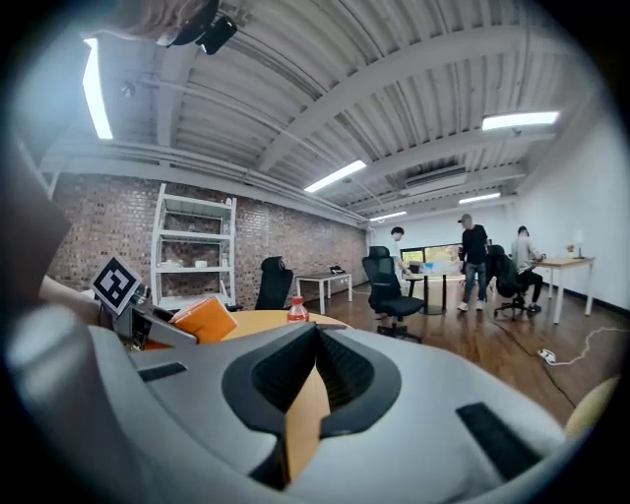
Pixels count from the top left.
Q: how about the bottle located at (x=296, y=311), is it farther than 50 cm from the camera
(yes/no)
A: No
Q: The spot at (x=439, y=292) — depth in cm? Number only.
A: 272
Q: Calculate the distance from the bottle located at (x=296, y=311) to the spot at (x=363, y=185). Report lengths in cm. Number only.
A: 372
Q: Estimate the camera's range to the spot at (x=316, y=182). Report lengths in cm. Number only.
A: 227
